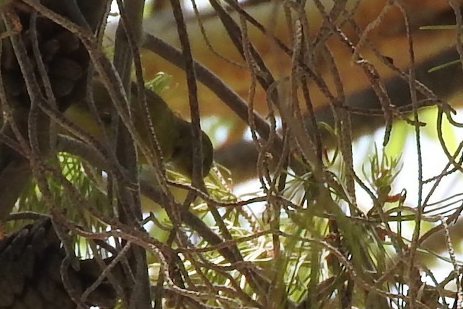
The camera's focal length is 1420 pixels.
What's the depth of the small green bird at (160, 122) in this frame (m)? 0.797
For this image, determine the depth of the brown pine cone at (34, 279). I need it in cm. 74.8
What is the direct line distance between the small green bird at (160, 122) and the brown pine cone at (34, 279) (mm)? 117
